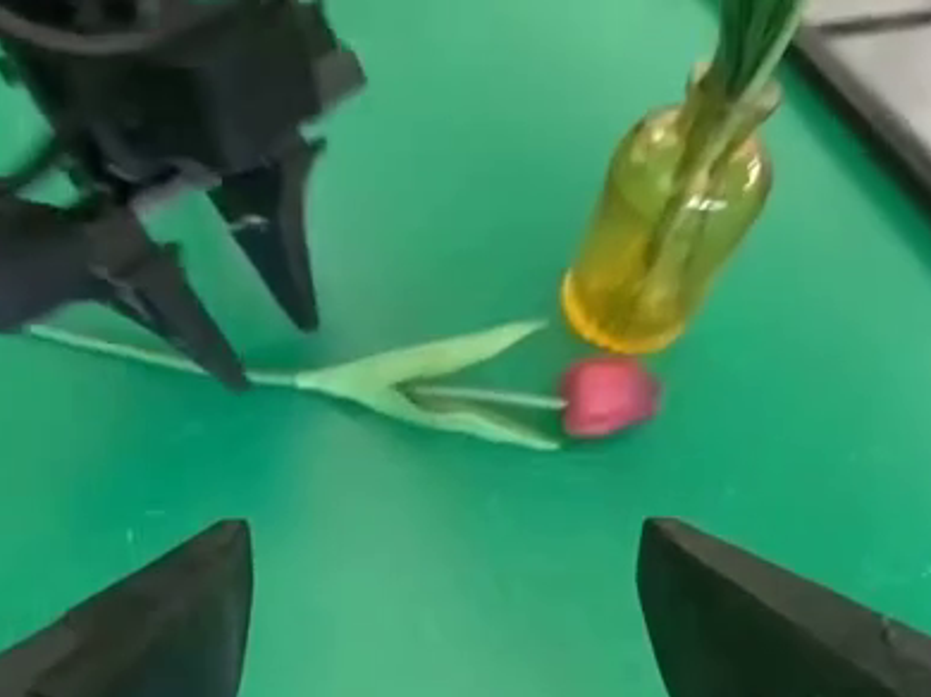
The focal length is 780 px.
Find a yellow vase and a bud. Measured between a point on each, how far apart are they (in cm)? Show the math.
Yellow vase: pixel (676, 227), depth ≈ 31.1 cm
Bud: pixel (609, 392), depth ≈ 33.1 cm
Difference in the image plane ≈ 6.9 cm
Depth difference = 33.1 - 31.1 = 2.0 cm
Total distance = √(difference in the image plane² + depth difference²) = √(6.9² + 2.0²) = 7.2 cm
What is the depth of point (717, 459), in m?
0.35
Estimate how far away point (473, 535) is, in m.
0.32
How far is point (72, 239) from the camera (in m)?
0.24
